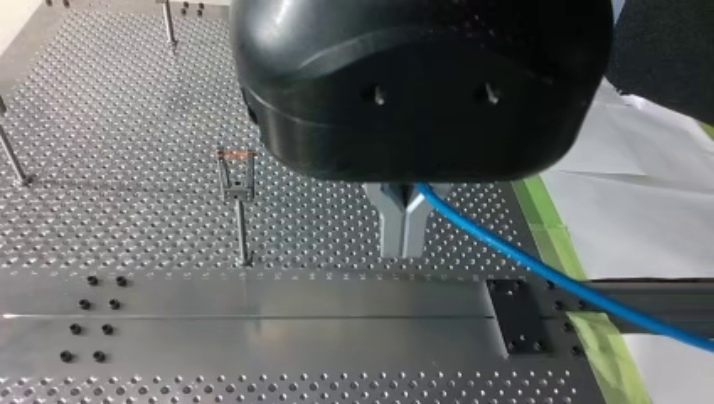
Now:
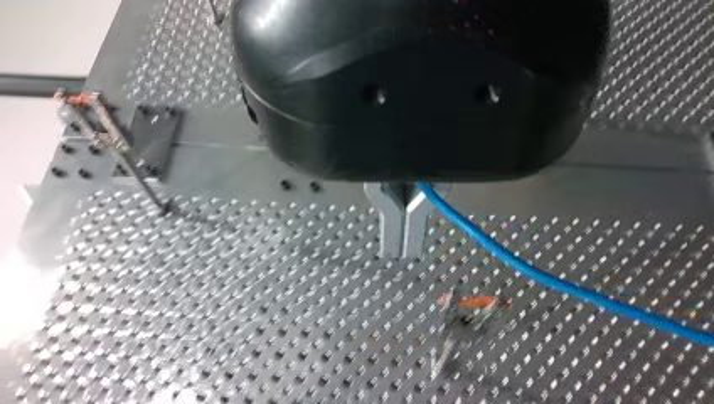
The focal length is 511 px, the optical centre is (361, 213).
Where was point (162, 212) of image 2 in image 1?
out of view
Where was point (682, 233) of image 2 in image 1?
[462, 379]
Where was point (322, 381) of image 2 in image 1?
out of view
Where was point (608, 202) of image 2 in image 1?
[396, 353]
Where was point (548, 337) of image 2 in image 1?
out of view
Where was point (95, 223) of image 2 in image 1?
out of view
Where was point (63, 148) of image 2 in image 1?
out of view
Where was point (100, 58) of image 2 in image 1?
out of view
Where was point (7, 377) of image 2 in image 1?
out of view
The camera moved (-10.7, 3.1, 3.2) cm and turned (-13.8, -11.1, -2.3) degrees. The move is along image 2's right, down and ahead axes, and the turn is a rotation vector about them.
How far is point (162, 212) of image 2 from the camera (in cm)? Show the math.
Match in image 1: out of view, so can't triangulate
Depth ≈ 51.4 cm
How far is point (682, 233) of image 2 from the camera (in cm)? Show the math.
Match in image 1: (462, 379)
Lens distortion: small
Corrected for the turn = (462, 379) rotated by (13.8, 11.1, 2.3) degrees = (558, 262)
Shift in x = 558 - 682 = -124 px
Pixels from centre = 558 - 361 = 197 px
Depth = (focal length · move right - pixels from centre · move ahead) / shift = (511 · (-10.7) - 197 · 3.2) / (-124) = (-5467.7 - 630.4) / (-124) = -6098.1 / (-124) = 49.2 cm
